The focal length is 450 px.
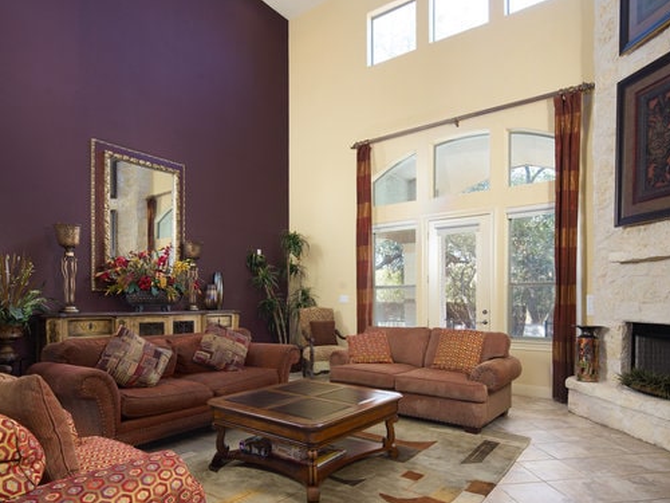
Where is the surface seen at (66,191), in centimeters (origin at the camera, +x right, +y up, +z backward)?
(-285, 64, -497)

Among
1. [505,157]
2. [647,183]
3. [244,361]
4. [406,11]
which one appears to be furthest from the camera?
[406,11]

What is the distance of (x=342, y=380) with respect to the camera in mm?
4547

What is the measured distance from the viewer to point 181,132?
6.18 meters

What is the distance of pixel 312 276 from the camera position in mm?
7470

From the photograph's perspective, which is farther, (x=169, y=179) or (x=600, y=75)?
(x=169, y=179)

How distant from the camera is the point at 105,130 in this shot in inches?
210

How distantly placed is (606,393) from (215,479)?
3340 millimetres

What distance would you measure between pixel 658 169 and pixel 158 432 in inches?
178

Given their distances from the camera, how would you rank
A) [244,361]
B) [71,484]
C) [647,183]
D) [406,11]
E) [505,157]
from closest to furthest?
[71,484] → [647,183] → [244,361] → [505,157] → [406,11]

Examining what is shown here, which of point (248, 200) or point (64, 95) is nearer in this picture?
point (64, 95)

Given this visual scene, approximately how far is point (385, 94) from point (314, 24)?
2.02 metres

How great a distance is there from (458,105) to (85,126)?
448cm

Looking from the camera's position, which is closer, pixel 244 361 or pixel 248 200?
pixel 244 361

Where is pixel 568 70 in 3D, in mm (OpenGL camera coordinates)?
(2631, 2029, -5041)

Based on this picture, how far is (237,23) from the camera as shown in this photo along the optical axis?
23.2ft

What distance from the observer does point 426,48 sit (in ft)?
20.7

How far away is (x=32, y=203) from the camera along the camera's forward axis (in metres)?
4.70

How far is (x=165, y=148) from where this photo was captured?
5.97 meters

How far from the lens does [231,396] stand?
3.27 m

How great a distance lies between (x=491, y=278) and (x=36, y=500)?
16.7ft

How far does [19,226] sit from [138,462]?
13.2ft

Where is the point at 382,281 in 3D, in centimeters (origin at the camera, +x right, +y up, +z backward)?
(72, -45, -674)
